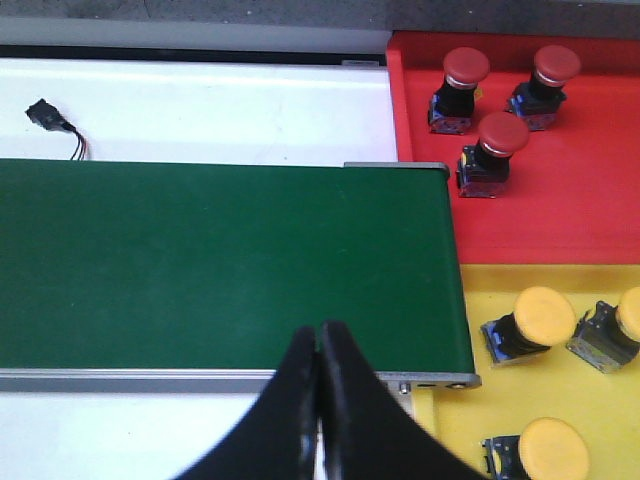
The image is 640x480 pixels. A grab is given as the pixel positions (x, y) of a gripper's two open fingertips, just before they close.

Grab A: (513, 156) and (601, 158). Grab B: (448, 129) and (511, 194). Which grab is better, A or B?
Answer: B

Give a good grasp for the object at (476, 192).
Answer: [[457, 156], [524, 150]]

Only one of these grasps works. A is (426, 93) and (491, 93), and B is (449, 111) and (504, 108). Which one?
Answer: A

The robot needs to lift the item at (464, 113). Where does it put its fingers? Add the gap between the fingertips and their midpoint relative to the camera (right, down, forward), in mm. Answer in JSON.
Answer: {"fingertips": [[424, 88], [491, 89]], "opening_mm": 58, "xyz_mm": [124, -123, 436]}

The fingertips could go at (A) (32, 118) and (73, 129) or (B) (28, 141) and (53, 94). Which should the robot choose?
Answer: B

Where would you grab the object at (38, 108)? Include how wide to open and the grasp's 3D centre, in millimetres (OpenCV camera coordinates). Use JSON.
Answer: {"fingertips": [[35, 139], [70, 105]], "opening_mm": 46, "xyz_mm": [-242, -98, 457]}

